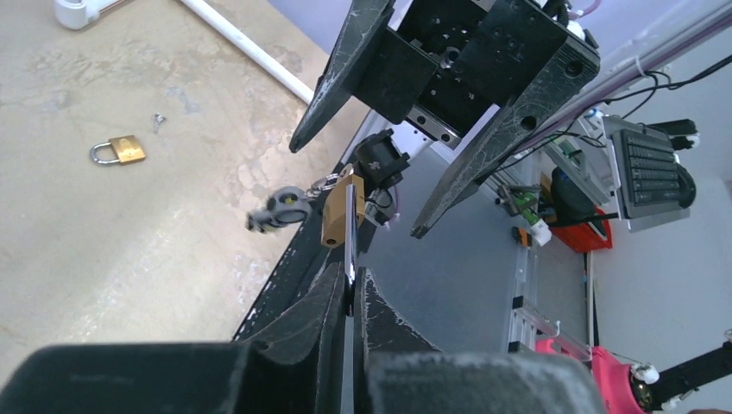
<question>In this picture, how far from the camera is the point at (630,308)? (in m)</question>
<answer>2.470 meters</answer>
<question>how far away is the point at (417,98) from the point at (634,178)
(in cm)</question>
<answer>55.2 centimeters</answer>
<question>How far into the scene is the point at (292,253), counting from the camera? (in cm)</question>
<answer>58.3 centimeters</answer>
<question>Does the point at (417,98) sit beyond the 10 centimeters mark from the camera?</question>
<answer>yes</answer>
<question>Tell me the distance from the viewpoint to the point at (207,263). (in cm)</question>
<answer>50.6 centimeters</answer>
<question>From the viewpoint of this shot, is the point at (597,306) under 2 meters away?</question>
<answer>no</answer>
